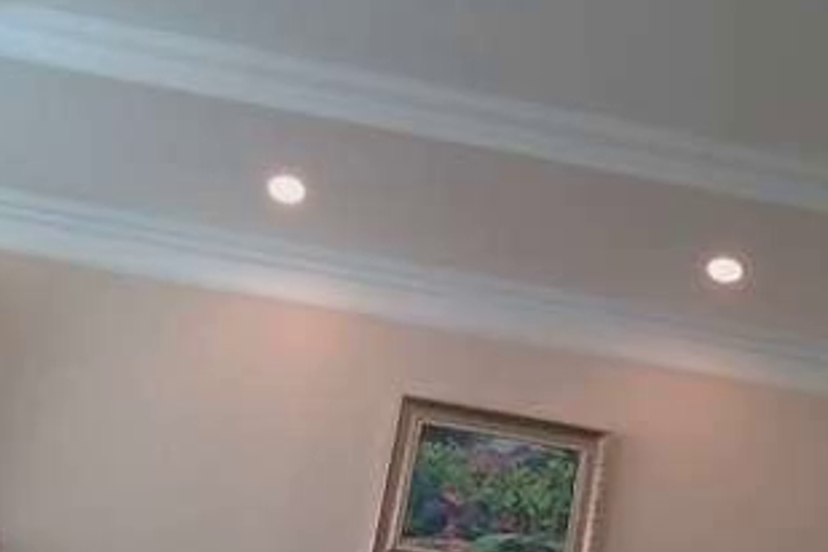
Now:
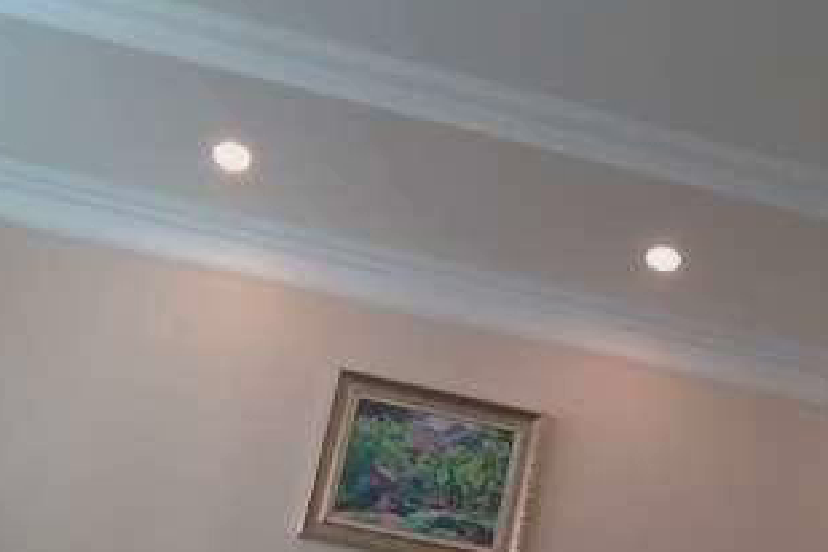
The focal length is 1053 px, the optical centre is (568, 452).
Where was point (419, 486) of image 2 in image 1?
[485, 510]
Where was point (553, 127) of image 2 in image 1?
[607, 147]
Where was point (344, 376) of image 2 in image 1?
[407, 402]
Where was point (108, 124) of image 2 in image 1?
[165, 165]
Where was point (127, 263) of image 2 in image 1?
[189, 299]
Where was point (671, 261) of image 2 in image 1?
[733, 272]
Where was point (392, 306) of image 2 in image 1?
[452, 329]
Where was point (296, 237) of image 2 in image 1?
[353, 264]
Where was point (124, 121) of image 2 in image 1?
[180, 161]
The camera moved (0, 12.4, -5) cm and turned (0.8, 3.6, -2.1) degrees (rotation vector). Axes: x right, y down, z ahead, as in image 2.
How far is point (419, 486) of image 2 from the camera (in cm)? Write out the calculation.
In image 1: (485, 510)
Lens distortion: small
Corrected for the turn = (485, 510) rotated by (-0.8, -3.6, 2.1) degrees = (416, 521)
Parallax in y = 521 − 486 = 35 px
Pixels from centre = 521 − 452 = 69 px
Depth = (focal length × move down − pixels from centre × move ahead) / parallax = (1053 × 12.4 − 69 × (-5)) / 35 = (13057.2 − (-345)) / 35 = 13402.2 / 35 = 382.9 cm
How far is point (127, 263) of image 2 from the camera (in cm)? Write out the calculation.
In image 1: (189, 299)
Lens distortion: small
Corrected for the turn = (189, 299) rotated by (-0.8, -3.6, 2.1) degrees = (119, 295)
Parallax in y = 295 − 263 = 32 px
Pixels from centre = 295 − 452 = -157 px
Depth = (focal length × move down − pixels from centre × move ahead) / parallax = (1053 × 12.4 − (-157) × (-5)) / 32 = (13057.2 − 785) / 32 = 12272.2 / 32 = 383.5 cm
